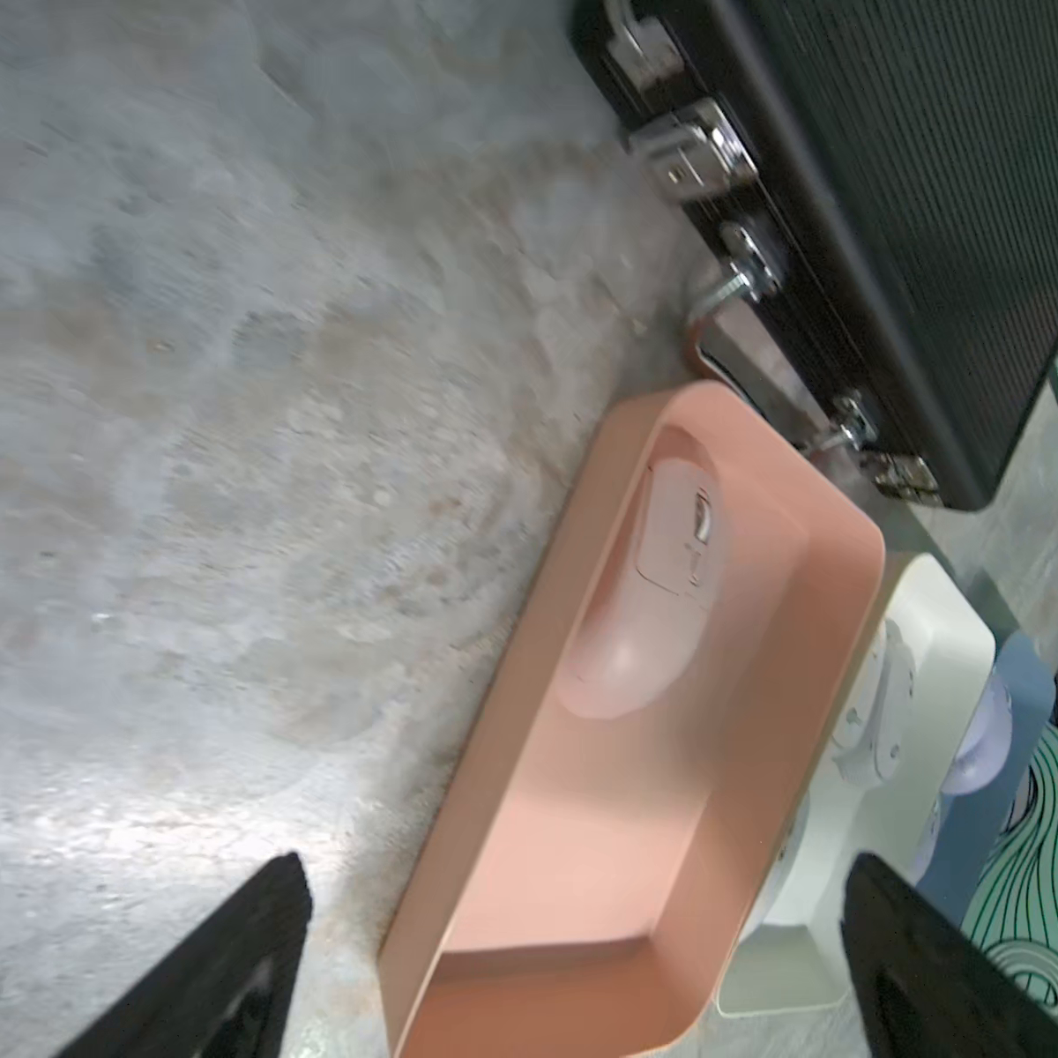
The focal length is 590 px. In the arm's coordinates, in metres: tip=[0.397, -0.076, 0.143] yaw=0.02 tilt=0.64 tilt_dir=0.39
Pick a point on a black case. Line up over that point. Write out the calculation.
Black case: at (927, 122)
Where the gripper would land: (350, 613)
Gap right in the picture ~ 0.202 m
Gap up in the picture ~ 0.156 m
Picture right, in the arm's axes = (cos(yaw), sin(yaw)) = (cos(0.02), sin(0.02)) = (1.000, 0.020)
Picture up, in the arm's axes = (-sin(yaw), cos(yaw)) = (-0.020, 1.000)
Move = gap right * picture right + gap up * picture up = 0.202 * (1.000, 0.020) + 0.156 * (-0.020, 1.000) = (0.199, 0.160) m
Target = tip + move = (0.397, -0.076) + (0.199, 0.160) = (0.596, 0.084) m
Distance to move = sqrt(0.199**2 + 0.160**2) = 0.255 m
Lined up before moving (within 0.02 m)? 0.255 >= 0.02, so no
